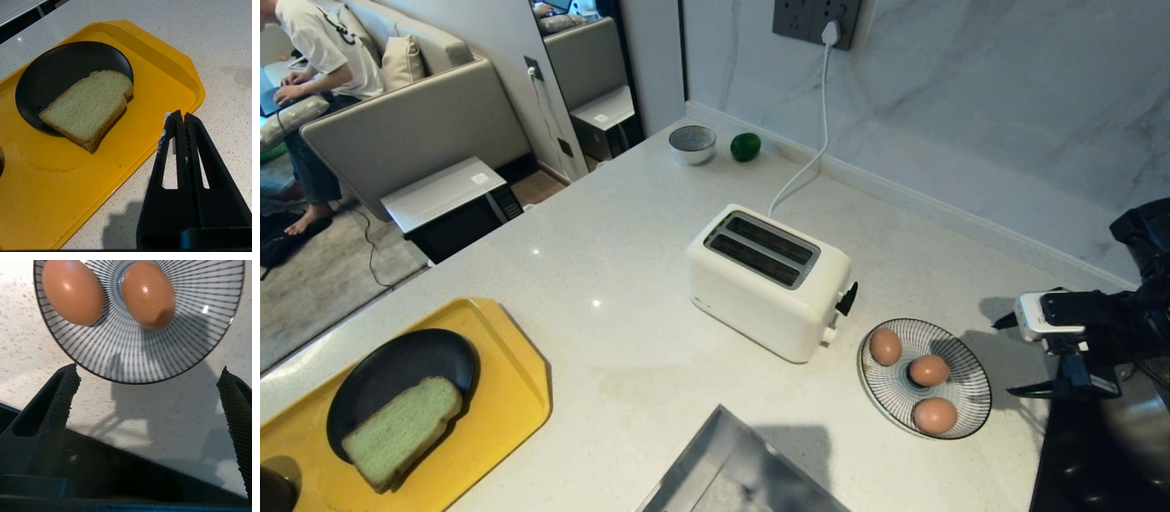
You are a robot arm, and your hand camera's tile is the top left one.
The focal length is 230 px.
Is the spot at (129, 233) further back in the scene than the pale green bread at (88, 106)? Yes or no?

No.

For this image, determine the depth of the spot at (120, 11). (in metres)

0.530

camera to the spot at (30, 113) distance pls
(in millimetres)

394

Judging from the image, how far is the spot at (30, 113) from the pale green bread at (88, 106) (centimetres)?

10.2

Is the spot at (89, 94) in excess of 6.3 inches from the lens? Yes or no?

Yes.

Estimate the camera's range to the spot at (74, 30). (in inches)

20.3

